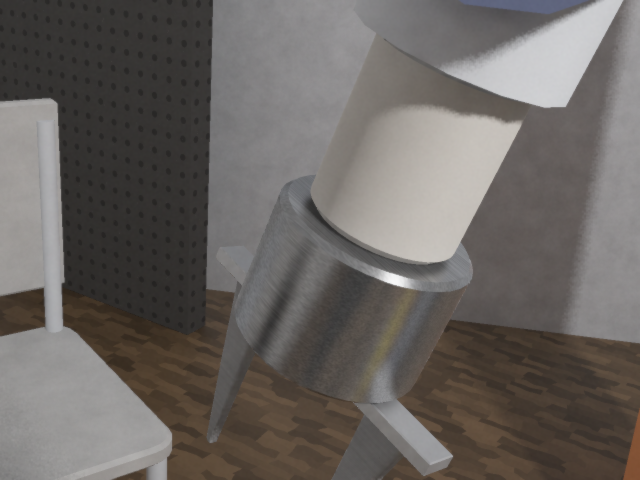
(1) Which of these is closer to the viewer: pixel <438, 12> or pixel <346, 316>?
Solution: Pixel <438, 12>.
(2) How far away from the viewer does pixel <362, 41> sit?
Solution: Roughly 8.0 feet.
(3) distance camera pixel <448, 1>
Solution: Roughly 0.8 feet.
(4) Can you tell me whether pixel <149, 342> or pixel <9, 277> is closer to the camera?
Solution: Pixel <9, 277>.
